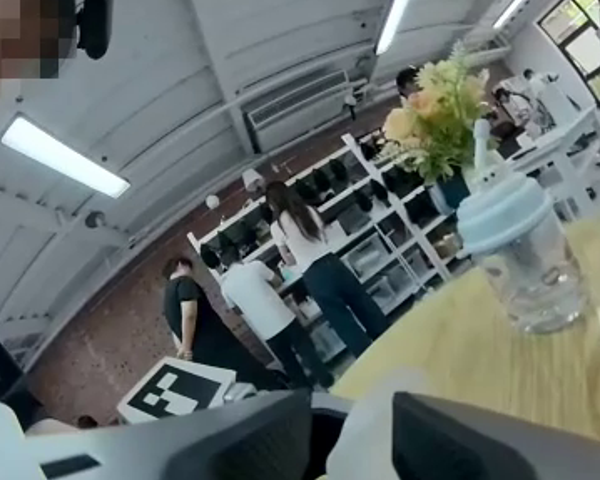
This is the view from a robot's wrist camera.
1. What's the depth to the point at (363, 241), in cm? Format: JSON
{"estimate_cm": 257.7}
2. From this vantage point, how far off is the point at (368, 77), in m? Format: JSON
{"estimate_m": 3.194}
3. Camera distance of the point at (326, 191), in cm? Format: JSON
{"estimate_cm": 276.0}
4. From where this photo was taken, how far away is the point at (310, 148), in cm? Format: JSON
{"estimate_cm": 338.8}
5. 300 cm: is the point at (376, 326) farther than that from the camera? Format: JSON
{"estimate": false}
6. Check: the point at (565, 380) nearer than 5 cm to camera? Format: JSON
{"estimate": false}
